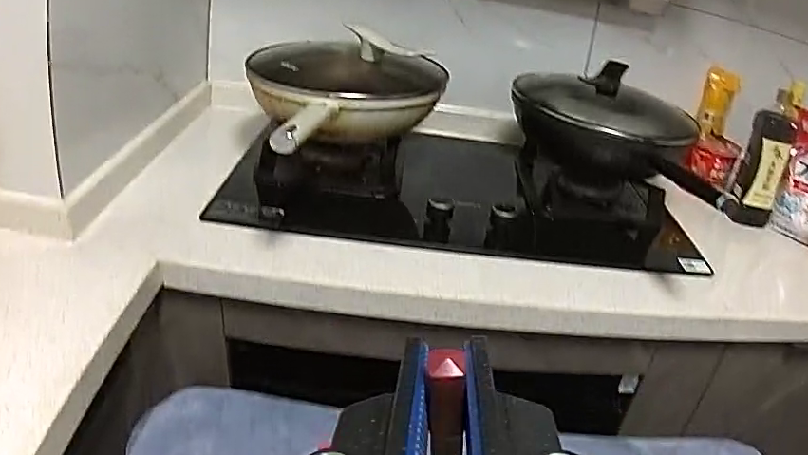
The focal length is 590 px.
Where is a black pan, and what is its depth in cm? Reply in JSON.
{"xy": [598, 127], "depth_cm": 81.7}
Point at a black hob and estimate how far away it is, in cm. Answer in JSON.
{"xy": [498, 221], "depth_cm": 83.2}
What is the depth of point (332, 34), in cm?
113.9
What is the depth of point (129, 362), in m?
0.61
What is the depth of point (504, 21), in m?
1.14
